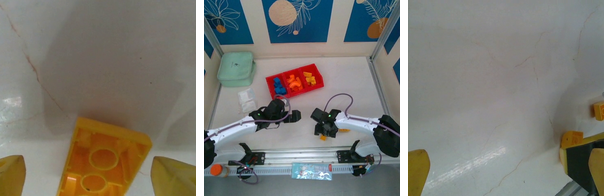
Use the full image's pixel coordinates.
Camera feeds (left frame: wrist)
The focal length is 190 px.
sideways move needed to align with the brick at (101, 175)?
0.6 centimetres to the right
